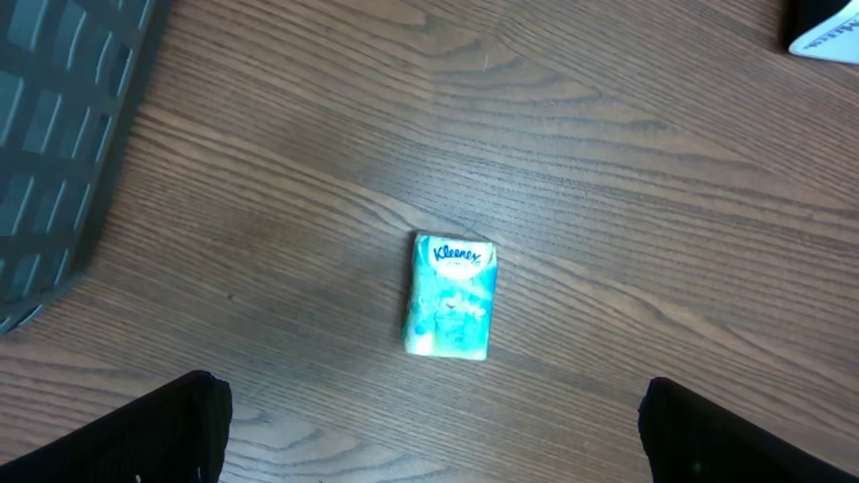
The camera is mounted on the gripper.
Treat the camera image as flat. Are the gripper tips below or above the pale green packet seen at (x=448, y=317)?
below

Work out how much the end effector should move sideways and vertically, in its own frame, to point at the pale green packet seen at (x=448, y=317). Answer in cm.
1.1 centimetres right; 8.7 centimetres down

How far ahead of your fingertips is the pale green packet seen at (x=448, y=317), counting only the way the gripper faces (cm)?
15.0 centimetres

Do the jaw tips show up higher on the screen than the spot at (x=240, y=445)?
yes

